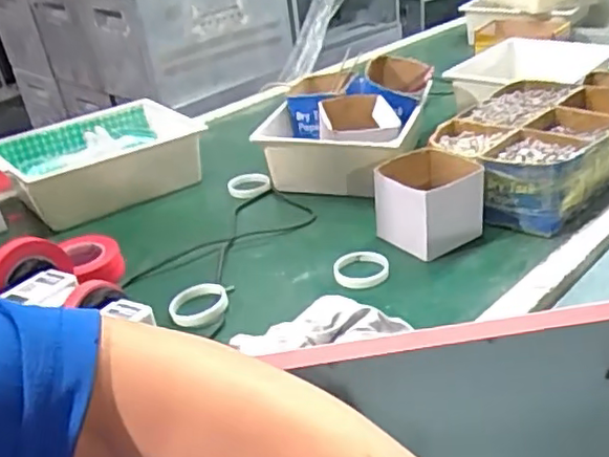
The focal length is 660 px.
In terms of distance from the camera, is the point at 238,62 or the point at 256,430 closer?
the point at 256,430

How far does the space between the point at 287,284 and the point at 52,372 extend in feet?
2.518

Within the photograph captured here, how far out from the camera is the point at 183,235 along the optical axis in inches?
47.16

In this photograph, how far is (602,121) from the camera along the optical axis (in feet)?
3.784

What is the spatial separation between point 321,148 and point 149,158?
13.00 inches

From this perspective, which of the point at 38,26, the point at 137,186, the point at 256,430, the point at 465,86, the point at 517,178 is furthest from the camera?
the point at 38,26

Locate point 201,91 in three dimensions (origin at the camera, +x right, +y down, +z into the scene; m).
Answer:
(-0.307, -0.411, 2.087)

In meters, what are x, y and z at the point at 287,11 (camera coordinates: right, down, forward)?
(-0.045, -0.650, 2.070)

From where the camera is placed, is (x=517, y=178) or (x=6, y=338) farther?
(x=517, y=178)

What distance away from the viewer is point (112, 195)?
49.92 inches

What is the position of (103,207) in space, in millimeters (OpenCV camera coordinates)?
(-371, -37, 1267)

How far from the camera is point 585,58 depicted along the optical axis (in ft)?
4.997

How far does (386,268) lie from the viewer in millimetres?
995

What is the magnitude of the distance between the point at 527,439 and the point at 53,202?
99.1cm

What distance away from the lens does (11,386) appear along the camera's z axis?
25.6 centimetres

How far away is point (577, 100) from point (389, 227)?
50.2 centimetres

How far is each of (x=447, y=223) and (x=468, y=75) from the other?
22.87 inches

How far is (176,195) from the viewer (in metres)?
1.294

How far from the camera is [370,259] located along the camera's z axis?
1015 mm

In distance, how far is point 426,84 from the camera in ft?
4.357

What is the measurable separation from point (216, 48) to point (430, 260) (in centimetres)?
116.2

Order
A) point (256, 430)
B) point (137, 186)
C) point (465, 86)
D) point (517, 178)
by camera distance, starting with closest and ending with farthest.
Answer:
point (256, 430) < point (517, 178) < point (137, 186) < point (465, 86)

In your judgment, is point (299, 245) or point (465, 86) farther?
point (465, 86)
